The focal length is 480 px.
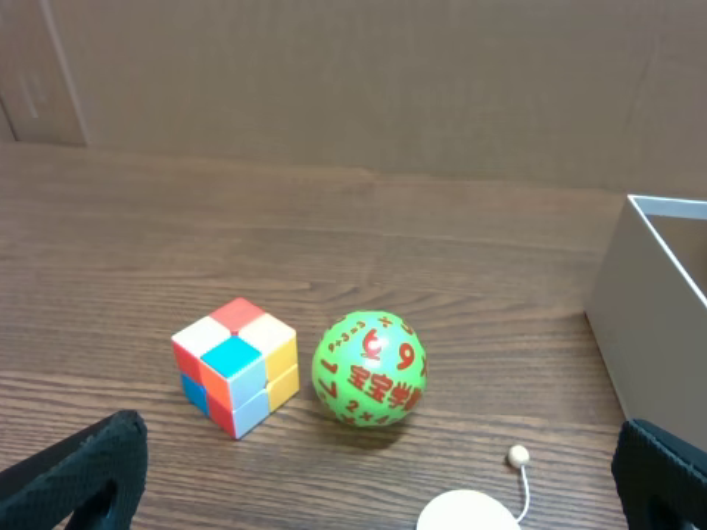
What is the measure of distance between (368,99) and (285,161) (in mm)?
133

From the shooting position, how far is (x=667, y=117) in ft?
1.699

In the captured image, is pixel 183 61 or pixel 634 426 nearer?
pixel 634 426

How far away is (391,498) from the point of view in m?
0.244

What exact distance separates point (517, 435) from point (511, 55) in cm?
40.7

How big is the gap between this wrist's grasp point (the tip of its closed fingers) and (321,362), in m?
0.166

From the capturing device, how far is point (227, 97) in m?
0.573

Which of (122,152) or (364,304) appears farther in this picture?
(122,152)

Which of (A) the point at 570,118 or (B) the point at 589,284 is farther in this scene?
(A) the point at 570,118

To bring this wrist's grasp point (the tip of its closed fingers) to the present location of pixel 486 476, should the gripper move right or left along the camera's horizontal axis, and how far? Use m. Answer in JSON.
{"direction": "right", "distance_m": 0.067}

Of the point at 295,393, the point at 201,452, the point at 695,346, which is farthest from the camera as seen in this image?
the point at 295,393

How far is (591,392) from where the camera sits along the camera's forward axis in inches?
11.94

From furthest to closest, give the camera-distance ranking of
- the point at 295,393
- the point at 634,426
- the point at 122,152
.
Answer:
the point at 122,152 → the point at 295,393 → the point at 634,426

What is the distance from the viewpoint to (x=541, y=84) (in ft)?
1.698

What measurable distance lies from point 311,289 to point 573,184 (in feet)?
1.238

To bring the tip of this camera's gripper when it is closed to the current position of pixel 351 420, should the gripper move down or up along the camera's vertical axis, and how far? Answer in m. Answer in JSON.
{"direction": "down", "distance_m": 0.050}

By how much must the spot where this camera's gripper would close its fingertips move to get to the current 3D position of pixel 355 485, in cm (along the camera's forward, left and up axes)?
(15.5, 0.4, -8.1)

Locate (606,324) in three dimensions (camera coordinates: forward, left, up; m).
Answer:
(0.338, -0.185, -0.044)

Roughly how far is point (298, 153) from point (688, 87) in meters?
0.451

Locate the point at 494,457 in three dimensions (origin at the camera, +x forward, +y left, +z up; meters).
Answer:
(0.264, -0.079, -0.108)

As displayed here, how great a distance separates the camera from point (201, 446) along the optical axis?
26.9 centimetres

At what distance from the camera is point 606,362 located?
325 millimetres

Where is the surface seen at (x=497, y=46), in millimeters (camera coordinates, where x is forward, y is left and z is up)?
(503, -154, 235)

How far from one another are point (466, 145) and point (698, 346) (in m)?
0.392

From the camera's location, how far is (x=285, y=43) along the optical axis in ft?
1.739

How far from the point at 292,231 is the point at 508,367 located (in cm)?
24.6

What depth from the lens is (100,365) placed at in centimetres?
32.1
